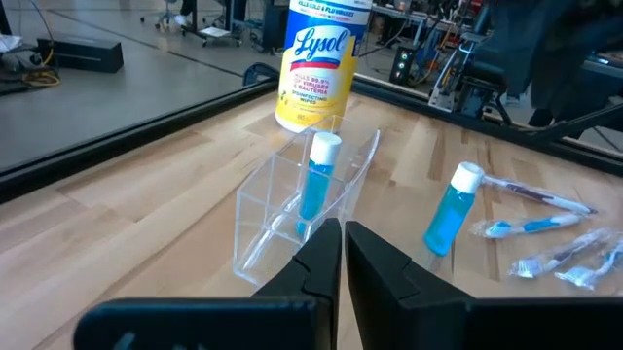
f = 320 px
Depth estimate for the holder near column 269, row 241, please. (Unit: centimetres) 27.6 cm
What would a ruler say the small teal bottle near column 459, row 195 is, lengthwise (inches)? 3.7 in
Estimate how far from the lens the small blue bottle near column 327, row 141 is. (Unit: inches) 9.7 in
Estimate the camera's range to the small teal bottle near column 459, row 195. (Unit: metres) 0.275 m
